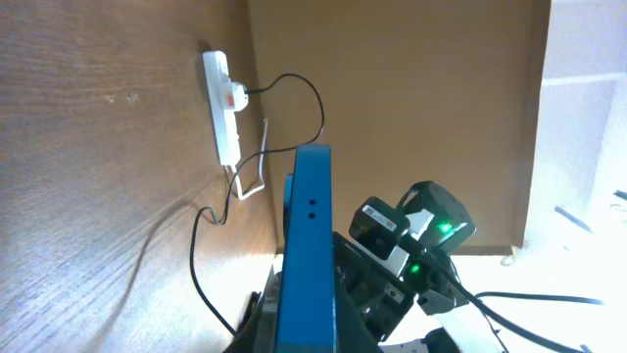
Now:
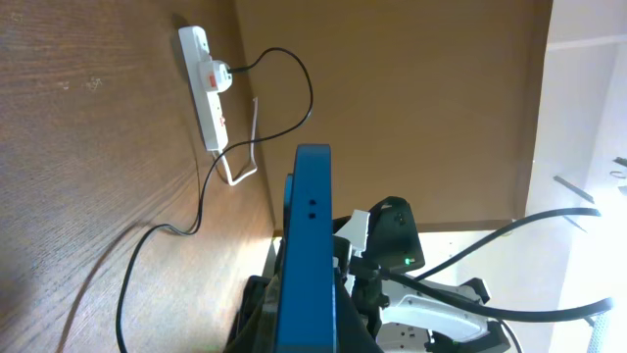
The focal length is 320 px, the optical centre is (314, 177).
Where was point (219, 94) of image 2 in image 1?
[235, 113]
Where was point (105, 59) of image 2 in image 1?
[142, 77]
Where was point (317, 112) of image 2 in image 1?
[324, 134]
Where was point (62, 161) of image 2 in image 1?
[103, 164]
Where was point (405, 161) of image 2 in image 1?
[407, 184]
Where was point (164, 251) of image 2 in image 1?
[179, 255]
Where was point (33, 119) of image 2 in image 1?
[85, 126]
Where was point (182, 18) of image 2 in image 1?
[206, 43]
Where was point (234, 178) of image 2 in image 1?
[243, 193]
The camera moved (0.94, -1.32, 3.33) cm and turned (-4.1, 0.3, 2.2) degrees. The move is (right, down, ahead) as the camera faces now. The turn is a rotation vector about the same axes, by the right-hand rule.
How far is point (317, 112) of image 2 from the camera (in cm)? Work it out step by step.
Match in image 1: (324, 134)
Lens distortion: small
Without the rotation = (324, 134) rotated by (4.1, -0.3, -2.2) degrees = (320, 110)
Shift in x = 320 − 317 = 3 px, too small to triangulate
Depth ≈ 90.8 cm
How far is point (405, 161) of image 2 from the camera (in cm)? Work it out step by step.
Match in image 1: (407, 184)
Lens distortion: small
Without the rotation = (407, 184) rotated by (4.1, -0.3, -2.2) degrees = (405, 158)
Shift in y = 158 − 161 = -3 px, too small to triangulate
Depth ≈ 93.7 cm
